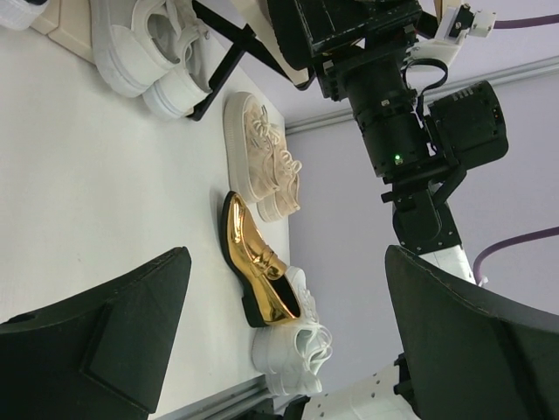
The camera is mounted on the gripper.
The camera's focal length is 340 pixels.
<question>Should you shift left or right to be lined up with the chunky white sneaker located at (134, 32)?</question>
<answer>From what I can see, left.</answer>
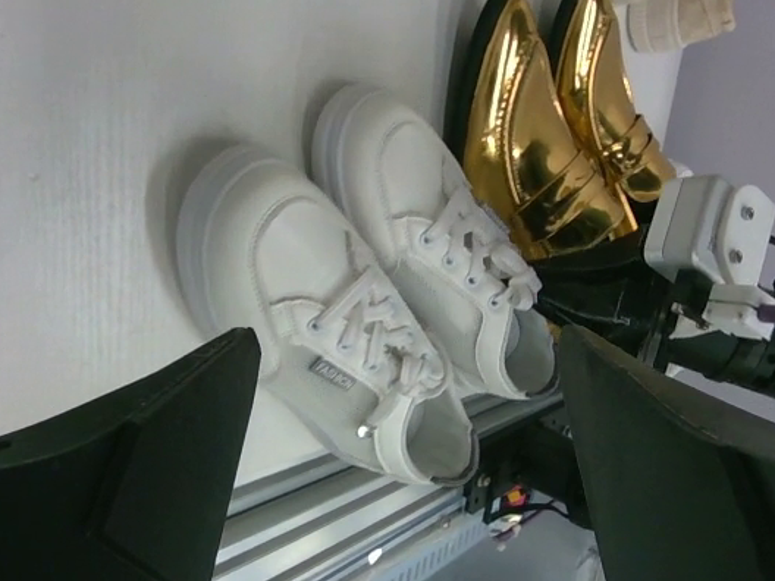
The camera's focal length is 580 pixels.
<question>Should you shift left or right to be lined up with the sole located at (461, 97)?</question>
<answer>From what I can see, right.</answer>
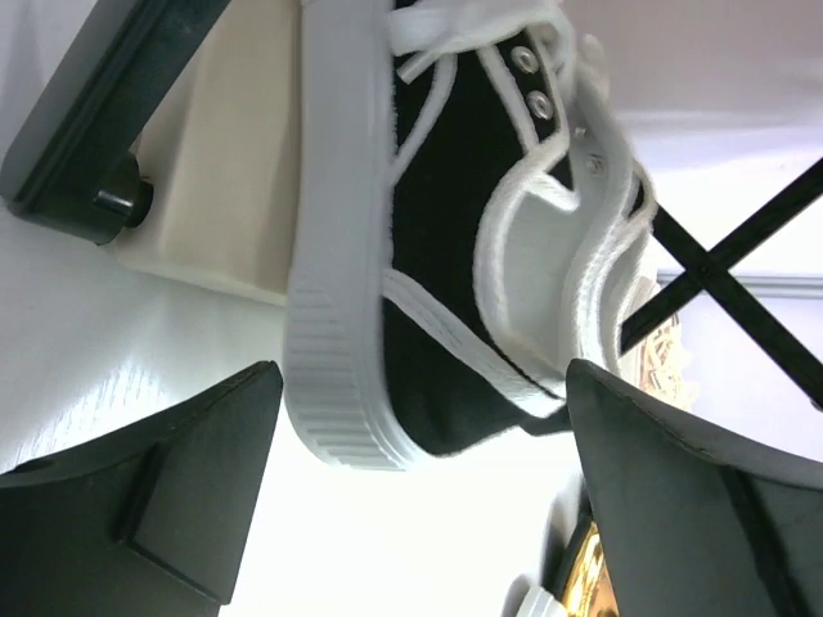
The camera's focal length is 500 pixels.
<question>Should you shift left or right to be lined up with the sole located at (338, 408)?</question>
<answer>From what I can see, left.</answer>
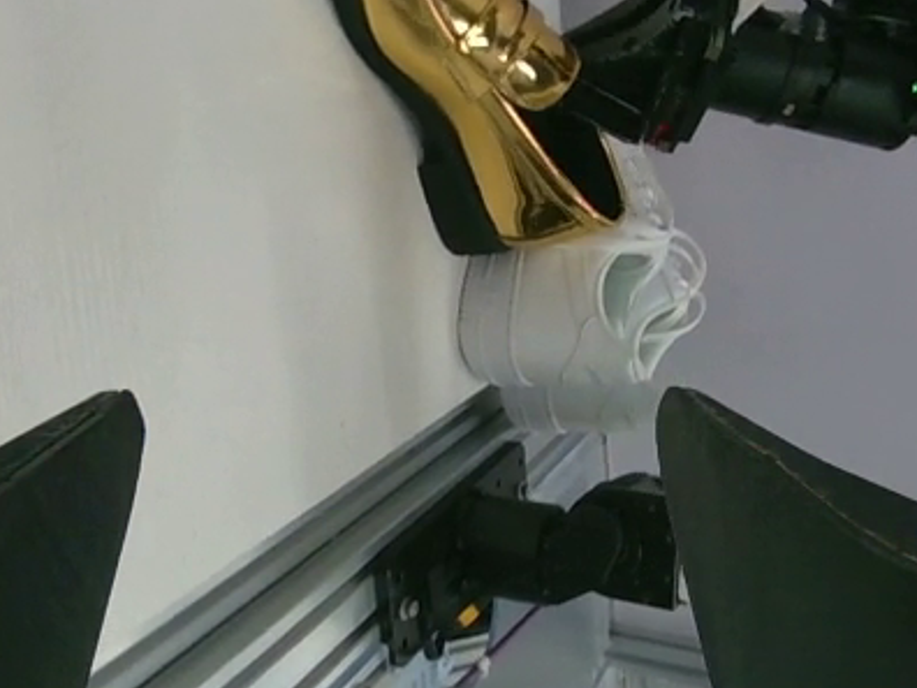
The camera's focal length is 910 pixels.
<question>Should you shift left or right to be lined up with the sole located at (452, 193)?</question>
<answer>From what I can see, right.</answer>
